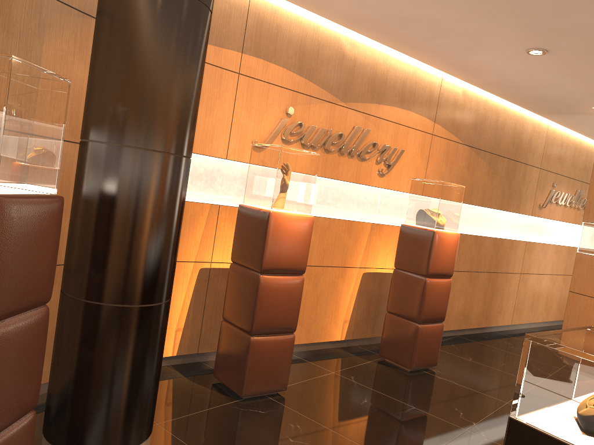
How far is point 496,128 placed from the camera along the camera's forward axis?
7.05 m

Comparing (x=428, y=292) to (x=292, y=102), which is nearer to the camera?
(x=292, y=102)

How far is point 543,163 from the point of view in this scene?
8.02 meters

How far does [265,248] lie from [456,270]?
3.91m

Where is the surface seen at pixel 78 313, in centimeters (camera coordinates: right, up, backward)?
(-116, -48, -273)

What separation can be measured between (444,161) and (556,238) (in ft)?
11.7

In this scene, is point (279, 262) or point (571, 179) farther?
point (571, 179)

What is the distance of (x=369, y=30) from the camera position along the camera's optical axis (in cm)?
497

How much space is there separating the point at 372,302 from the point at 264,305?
7.65ft

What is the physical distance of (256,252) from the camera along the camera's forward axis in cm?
396

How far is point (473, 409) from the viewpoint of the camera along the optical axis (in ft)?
15.0

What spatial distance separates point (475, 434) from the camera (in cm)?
405

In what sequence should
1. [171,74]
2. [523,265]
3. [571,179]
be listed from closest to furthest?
[171,74] < [523,265] < [571,179]

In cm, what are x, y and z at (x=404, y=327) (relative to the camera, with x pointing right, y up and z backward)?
(112, -110, -539)

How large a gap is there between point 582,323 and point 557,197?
2610mm

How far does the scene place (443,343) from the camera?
6704mm

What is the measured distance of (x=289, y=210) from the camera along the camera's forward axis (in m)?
4.02

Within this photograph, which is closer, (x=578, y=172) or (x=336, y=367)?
(x=336, y=367)

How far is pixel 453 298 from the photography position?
23.0ft

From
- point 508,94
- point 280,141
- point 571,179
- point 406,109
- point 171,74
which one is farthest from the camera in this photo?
point 571,179

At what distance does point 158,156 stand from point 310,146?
252 centimetres

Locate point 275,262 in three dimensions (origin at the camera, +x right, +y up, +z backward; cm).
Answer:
(-16, -31, -396)

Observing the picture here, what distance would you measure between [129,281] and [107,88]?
1013 millimetres
